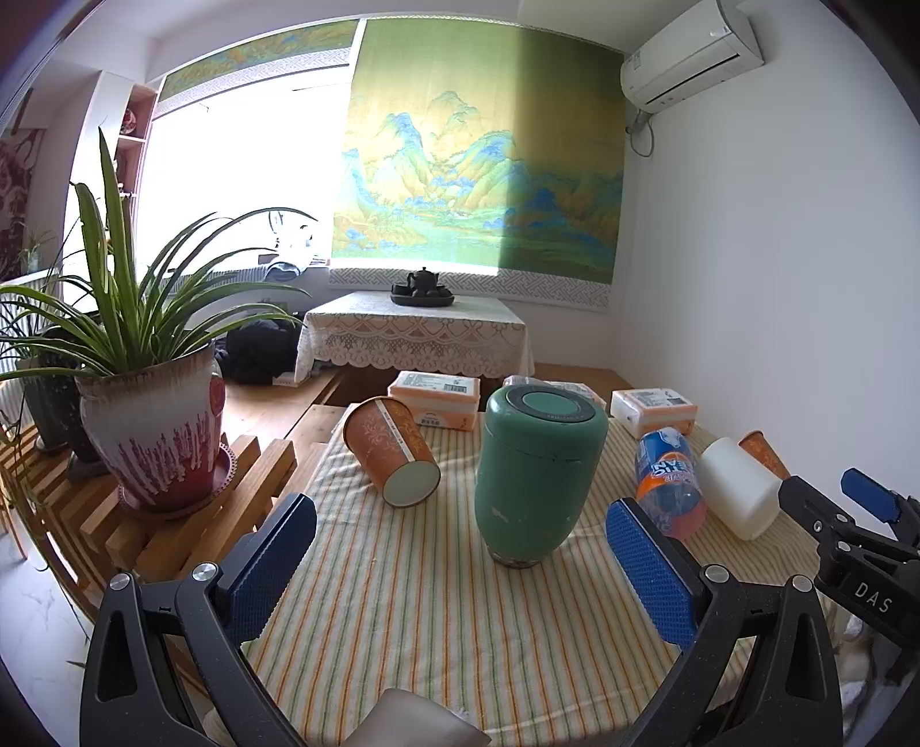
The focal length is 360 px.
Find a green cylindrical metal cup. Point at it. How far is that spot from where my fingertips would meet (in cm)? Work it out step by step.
Where the fingertips would meet: at (462, 484), depth: about 13.1 cm
Green cylindrical metal cup: at (541, 477), depth: about 19.1 cm
Ahead = object depth - fingertip depth = 19.1 - 13.1 = 6.0 cm
Right of the fingertips: about 4.4 cm
Down from the fingertips: about 1.3 cm
Total distance = sqrt(ahead^2 + right^2 + down^2) = sqrt(6.0^2 + 4.4^2 + 1.3^2) = 7.6 cm
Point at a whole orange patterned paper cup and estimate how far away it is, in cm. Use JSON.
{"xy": [394, 454], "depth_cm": 27.5}
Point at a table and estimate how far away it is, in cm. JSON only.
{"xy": [414, 621], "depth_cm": 18.7}
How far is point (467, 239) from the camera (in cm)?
160.5
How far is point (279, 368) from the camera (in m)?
1.25
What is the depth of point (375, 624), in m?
0.18
